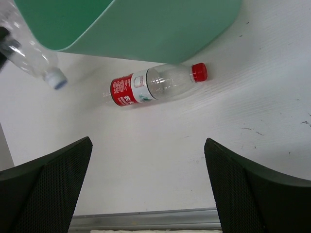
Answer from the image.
Estimate how much forward motion is left before the fingertips draw even with the bin at <146, 24>. -> About 10.2 centimeters
What distance separates the red-labelled bottle at <155, 87> from the camera? -> About 36.7 centimeters
lateral delta fingertips to the red-labelled bottle at <155, 87> -> Right by 0.5 centimeters
Determine the left-right offset of the bin at <146, 24> from the fingertips. -> Left by 0.3 centimeters
